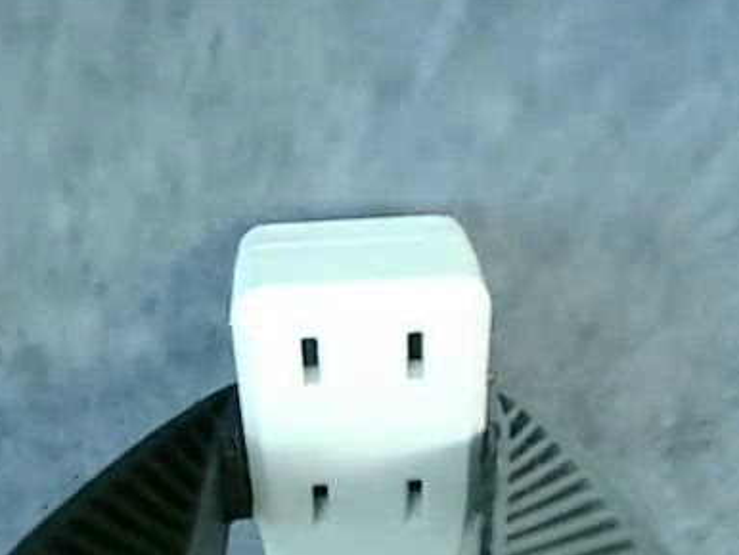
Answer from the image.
How far back from the lens is point x=223, y=400 (inches)? Reply in plain English. Approximately 5.0 inches.
Work out how far point x=83, y=270 is from the camera's viewpoint. Use inches. Reply in plain English. Somewhere near 4.6 inches.
Work out how far point x=133, y=182 is from the camera's viewpoint. Use inches. Reply in plain English. Around 4.4 inches.
At what distance from the camera does point x=307, y=372 appear (inches)? Reply in plain English. Maybe 4.4 inches.
How far does point x=83, y=270 sit from point x=133, y=182 (inches)? Reply in plain English. I'd say 0.6 inches.
Guess how far point x=552, y=155 is from the lens. Use inches. Reply in plain English. Depth: 4.6 inches.
Report the depth value at point x=125, y=485. Use inches. Reply in plain English. Point x=125, y=485 sits about 4.1 inches away.
Estimate the camera's range to point x=295, y=10. Use inches. Reply in plain English. Somewhere near 4.2 inches.
